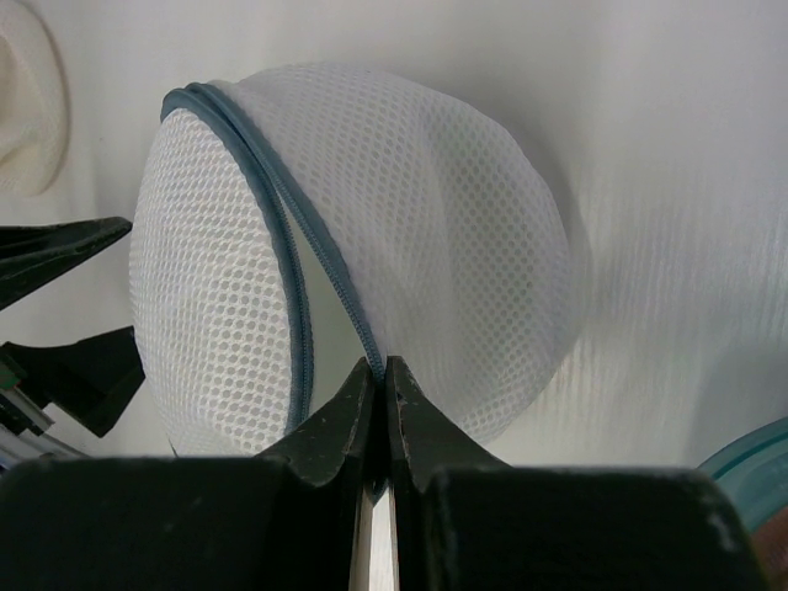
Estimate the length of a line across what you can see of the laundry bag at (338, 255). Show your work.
Real span ≈ 17.2 cm
Opposite edges: (131, 266), (566, 244)
Span in the image = √((566 − 131)² + (266 − 244)²) = 436 px
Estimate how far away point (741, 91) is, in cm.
17.7
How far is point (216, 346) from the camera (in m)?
0.146
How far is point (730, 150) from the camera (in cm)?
18.2
